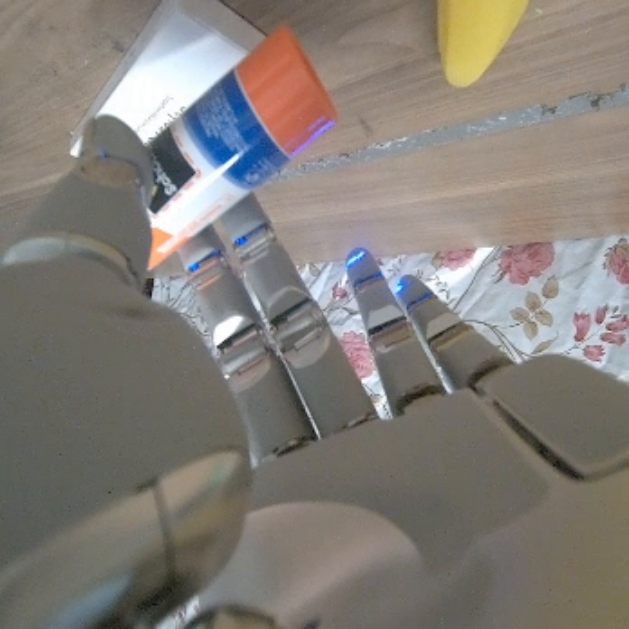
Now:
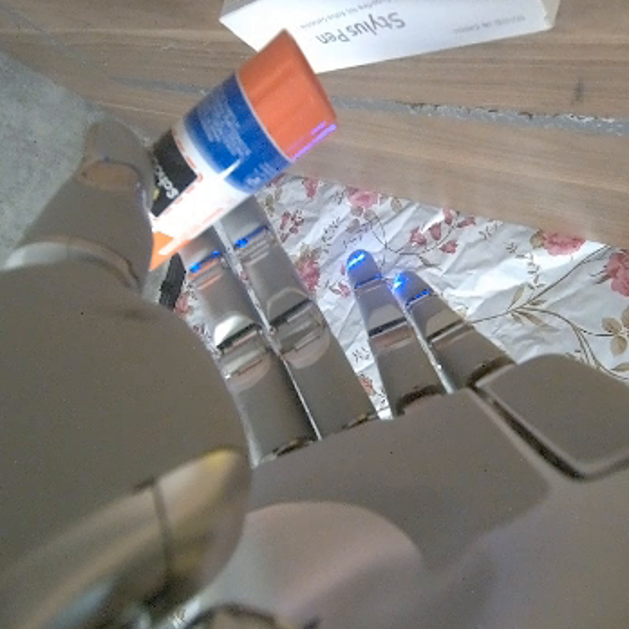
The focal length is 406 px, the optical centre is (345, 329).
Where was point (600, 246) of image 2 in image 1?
[491, 249]
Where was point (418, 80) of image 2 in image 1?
hidden
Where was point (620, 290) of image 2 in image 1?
[517, 280]
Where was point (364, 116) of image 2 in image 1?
hidden
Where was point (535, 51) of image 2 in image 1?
hidden
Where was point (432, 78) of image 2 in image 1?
hidden
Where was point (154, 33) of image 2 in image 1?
[39, 183]
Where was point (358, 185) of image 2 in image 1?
hidden
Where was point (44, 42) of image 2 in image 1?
out of view
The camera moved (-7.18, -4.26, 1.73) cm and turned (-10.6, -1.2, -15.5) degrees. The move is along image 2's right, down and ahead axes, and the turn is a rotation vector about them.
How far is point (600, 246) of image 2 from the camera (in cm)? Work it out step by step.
Same point in image 1: (491, 249)
Lens distortion: small, but non-square pixels can throw off triangulation
Estimated depth ≈ 47.2 cm
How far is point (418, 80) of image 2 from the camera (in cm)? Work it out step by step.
Same point in image 1: hidden, so can't triangulate
Estimated depth ≈ 27.2 cm
